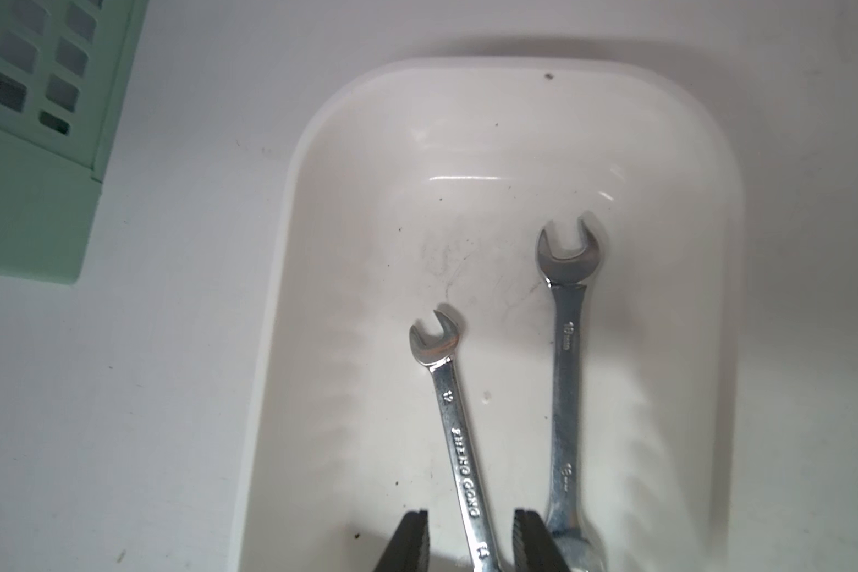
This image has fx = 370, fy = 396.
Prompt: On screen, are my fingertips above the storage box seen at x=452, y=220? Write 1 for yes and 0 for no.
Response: 0

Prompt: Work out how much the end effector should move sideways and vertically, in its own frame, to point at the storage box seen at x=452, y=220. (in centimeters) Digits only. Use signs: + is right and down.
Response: (-0.8, -4.4)

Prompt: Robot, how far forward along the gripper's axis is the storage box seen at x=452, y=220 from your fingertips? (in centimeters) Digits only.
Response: 13.4

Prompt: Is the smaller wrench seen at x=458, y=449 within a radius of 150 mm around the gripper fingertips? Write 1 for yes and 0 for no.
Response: 1

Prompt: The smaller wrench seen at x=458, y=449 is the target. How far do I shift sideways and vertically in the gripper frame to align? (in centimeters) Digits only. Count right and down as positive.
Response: (-0.4, 4.9)

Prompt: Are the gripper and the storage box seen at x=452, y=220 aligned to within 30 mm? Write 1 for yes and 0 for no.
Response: 0

